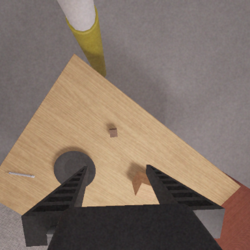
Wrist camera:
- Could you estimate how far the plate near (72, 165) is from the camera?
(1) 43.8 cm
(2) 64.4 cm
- (1) 43.8 cm
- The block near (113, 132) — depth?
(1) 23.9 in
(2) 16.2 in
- (2) 16.2 in
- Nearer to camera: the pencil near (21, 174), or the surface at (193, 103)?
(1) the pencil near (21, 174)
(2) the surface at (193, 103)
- (1) the pencil near (21, 174)
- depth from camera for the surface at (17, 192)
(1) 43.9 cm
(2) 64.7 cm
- (1) 43.9 cm
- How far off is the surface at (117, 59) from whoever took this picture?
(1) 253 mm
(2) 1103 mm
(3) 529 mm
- (2) 1103 mm
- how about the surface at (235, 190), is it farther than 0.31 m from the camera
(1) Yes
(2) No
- (1) Yes
